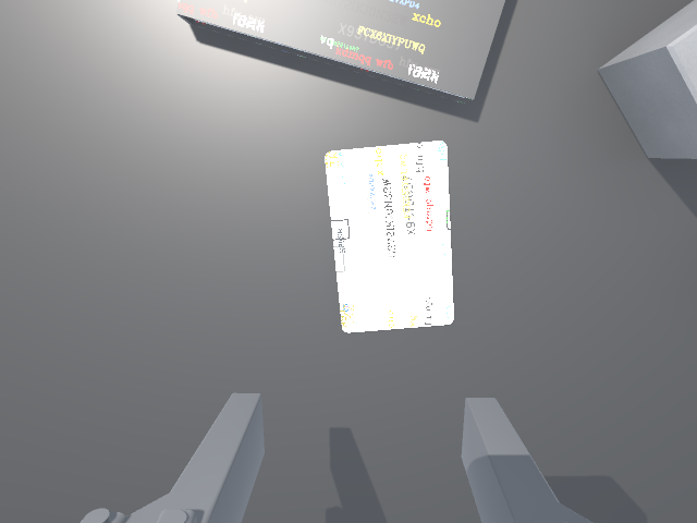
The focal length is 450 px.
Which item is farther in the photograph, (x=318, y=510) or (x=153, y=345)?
(x=318, y=510)

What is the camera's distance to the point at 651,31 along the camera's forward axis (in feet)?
0.612

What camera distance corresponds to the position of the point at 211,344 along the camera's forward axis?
8.79 inches

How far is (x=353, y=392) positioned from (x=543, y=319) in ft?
0.327

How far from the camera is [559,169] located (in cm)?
20.2

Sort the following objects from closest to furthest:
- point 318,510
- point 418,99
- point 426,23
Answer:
1. point 426,23
2. point 418,99
3. point 318,510

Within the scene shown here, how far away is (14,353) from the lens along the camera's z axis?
0.739 feet

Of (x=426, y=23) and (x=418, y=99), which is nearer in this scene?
(x=426, y=23)

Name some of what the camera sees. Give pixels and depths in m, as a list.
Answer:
- card (391, 235): 0.209 m

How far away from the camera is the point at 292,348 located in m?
0.223

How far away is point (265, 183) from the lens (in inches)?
8.05

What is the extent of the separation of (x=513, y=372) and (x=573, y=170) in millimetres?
100

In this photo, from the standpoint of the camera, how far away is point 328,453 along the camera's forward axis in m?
0.237

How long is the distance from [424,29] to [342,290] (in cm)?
11.5

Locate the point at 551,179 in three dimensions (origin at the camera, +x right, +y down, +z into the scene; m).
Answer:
(0.091, -0.037, 0.203)

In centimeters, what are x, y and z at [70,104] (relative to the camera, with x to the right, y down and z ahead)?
(-12.1, -6.9, 19.7)

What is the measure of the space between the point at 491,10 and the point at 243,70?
103 mm

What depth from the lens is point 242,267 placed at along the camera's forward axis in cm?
21.4
